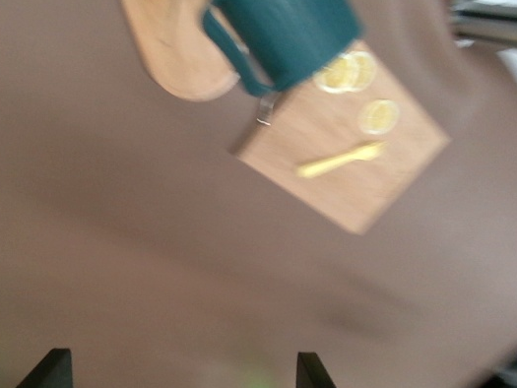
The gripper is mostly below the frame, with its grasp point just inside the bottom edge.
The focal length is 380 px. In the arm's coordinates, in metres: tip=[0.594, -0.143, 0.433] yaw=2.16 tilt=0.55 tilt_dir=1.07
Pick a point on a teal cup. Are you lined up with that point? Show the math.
Teal cup: at (294, 30)
Where the gripper would land: (110, 108)
Offset right in the picture ≈ 0.123 m
Offset up in the picture ≈ 0.112 m
Picture right, in the arm's axes = (cos(yaw), sin(yaw)) = (cos(2.16), sin(2.16)) = (-0.556, 0.831)
Picture up, in the arm's axes = (-sin(yaw), cos(yaw)) = (-0.831, -0.556)
Move = offset right * picture right + offset up * picture up = 0.123 * (-0.556, 0.831) + 0.112 * (-0.831, -0.556) = (-0.161, 0.040) m
Target = tip + move = (0.594, -0.143) + (-0.161, 0.040) = (0.433, -0.103) m
Distance to move = sqrt((-0.161)^2 + 0.040^2) = 0.166 m
Lined up (within 0.02 m)? 0.166 >= 0.02, so no
